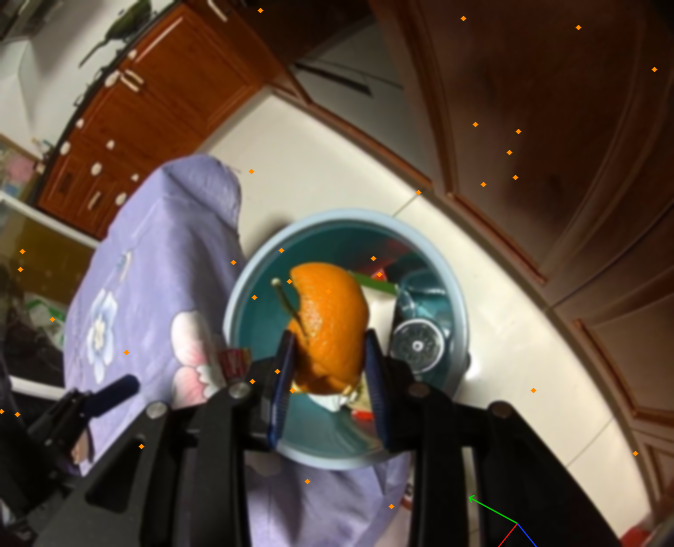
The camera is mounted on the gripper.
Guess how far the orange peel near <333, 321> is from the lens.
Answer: 0.107 m
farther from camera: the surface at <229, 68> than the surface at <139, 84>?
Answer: Yep
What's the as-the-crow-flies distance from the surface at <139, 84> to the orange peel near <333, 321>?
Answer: 1.400 m
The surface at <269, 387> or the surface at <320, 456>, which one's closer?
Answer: The surface at <269, 387>
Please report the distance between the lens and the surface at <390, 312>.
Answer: 0.291 m
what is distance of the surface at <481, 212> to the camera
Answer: 0.476 m
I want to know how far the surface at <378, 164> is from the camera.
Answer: 0.812 m
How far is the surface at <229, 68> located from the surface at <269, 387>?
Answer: 1.460 m
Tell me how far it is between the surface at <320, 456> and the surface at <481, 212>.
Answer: 0.487 m
